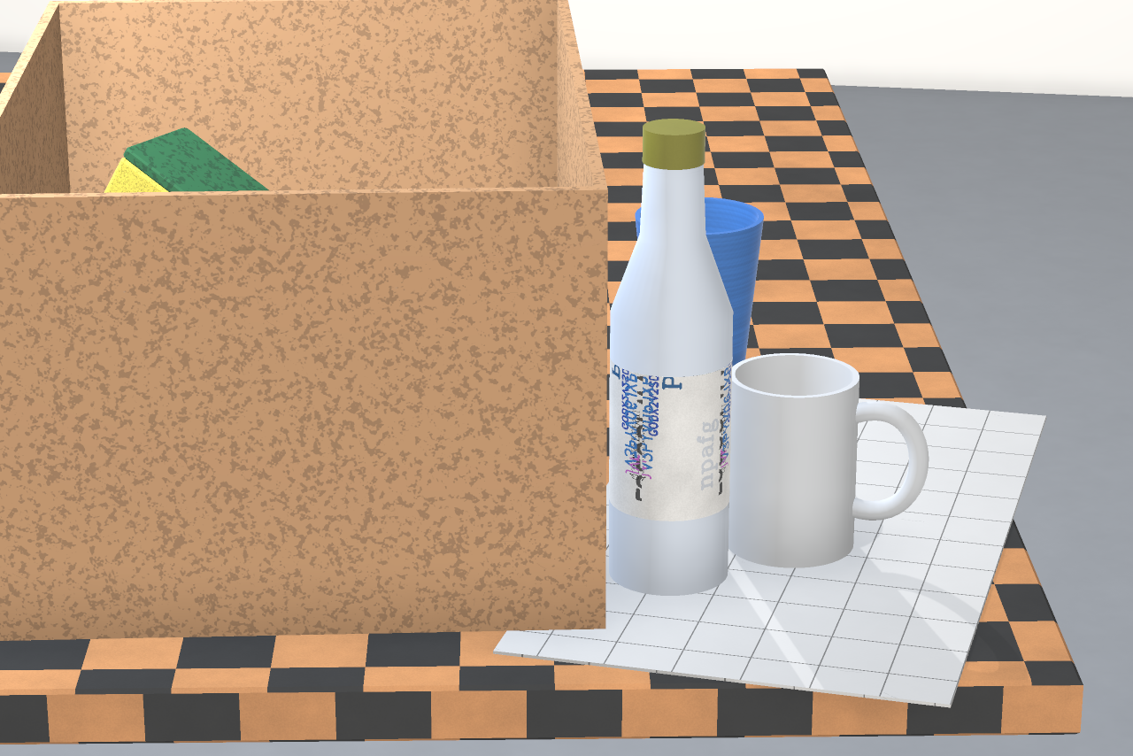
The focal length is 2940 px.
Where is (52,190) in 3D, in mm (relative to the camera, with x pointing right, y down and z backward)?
(-289, -105, -1656)

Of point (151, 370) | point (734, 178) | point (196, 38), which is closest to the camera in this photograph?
point (151, 370)

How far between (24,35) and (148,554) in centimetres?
385.7

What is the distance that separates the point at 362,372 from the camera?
1.365 meters

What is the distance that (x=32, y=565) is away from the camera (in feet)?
4.562

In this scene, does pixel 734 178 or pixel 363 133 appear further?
pixel 734 178

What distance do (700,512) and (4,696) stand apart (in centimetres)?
34.5

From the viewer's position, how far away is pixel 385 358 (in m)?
1.363

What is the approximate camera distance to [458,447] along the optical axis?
1.380 metres

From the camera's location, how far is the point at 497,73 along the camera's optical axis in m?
1.723

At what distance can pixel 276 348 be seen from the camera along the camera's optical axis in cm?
135.9

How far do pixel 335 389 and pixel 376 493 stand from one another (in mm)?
56

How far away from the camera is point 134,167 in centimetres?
155.8

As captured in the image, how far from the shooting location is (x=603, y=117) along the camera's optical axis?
90.97 inches

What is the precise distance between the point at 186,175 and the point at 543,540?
0.313m

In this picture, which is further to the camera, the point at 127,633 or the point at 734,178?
the point at 734,178

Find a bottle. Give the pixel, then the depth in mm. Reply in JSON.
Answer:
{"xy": [670, 383], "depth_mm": 1413}

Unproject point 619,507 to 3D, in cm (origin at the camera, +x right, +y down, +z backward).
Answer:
(2.6, 6.4, -145.0)
